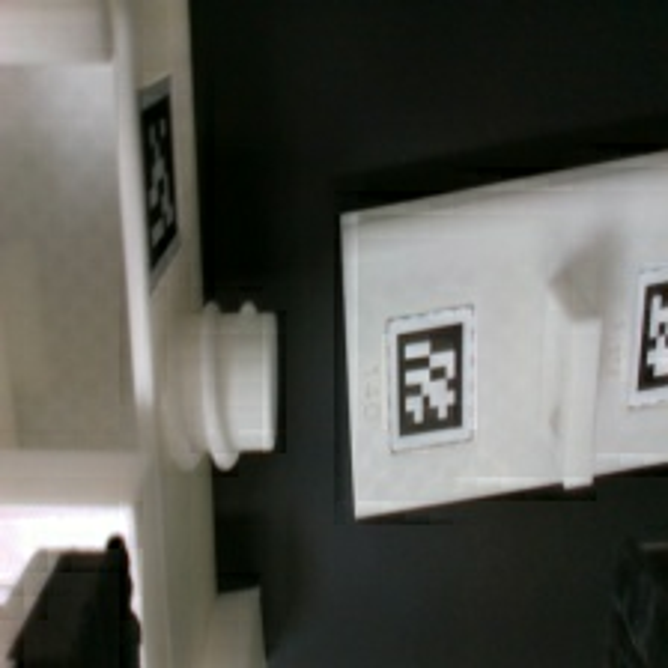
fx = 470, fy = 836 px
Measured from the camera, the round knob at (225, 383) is 4.5 in away.
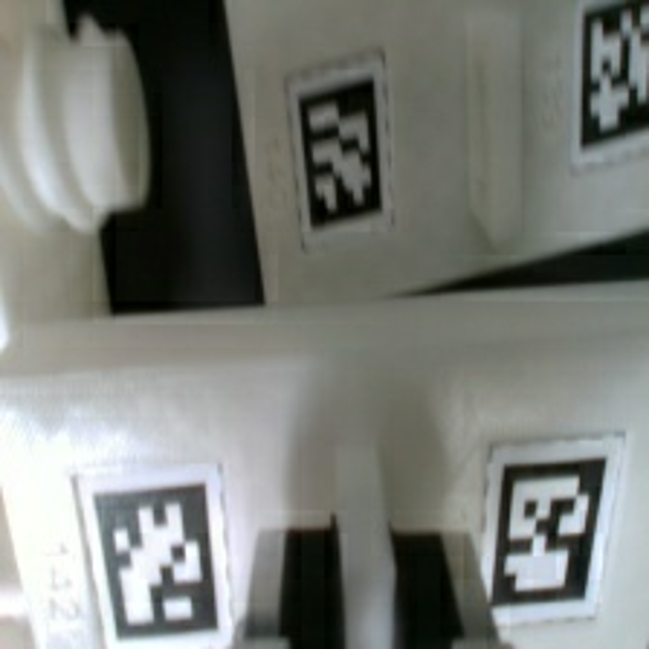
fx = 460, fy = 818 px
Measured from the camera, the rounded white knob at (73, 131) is 3.7 in away.
